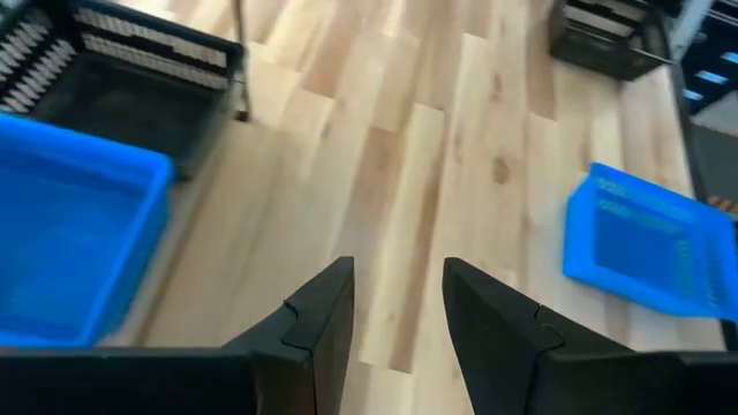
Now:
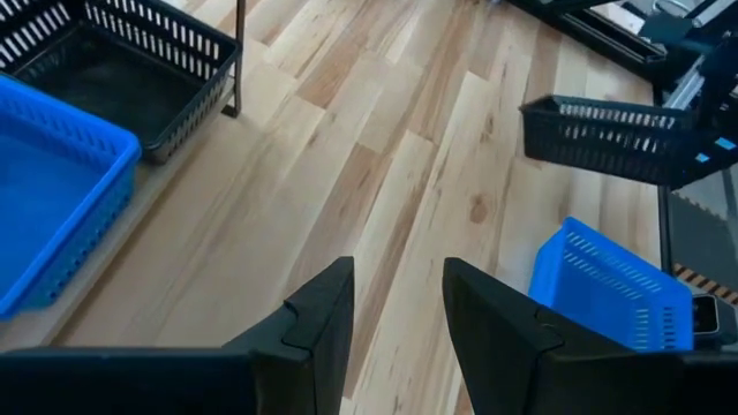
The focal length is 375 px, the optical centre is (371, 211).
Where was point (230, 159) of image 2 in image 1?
[251, 163]
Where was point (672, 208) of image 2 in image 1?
[697, 138]
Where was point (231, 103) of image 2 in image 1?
[241, 108]
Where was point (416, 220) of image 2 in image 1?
[442, 192]
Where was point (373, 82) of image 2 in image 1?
[373, 61]
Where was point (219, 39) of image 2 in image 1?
[221, 46]
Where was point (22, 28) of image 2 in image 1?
[31, 71]
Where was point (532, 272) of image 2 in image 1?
[565, 224]
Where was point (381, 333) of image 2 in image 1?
[428, 307]
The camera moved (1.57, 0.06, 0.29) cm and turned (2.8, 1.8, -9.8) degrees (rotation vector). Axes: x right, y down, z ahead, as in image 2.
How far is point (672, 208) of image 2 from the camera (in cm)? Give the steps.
Match in image 1: (697, 138)
Lens distortion: small
Without the rotation = (697, 138) rotated by (-2.8, -1.8, 9.8) degrees = (681, 212)
Shift in x = 681 - 672 = 9 px, too small to triangulate
Estimated depth ≈ 51.9 cm
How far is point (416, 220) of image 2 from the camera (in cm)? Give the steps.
Match in image 1: (442, 192)
Lens distortion: small
Without the rotation = (442, 192) rotated by (-2.8, -1.8, 9.8) degrees = (431, 222)
Shift in x = 431 - 416 = 15 px
Pixels from centre = 431 - 371 = 60 px
Depth = (focal length · move right - pixels from centre · move ahead) / shift = (375 · 1.57 - 60 · 0.29) / 15 = (588.75 - 17.4) / 15 = 571.35 / 15 = 38.1 cm
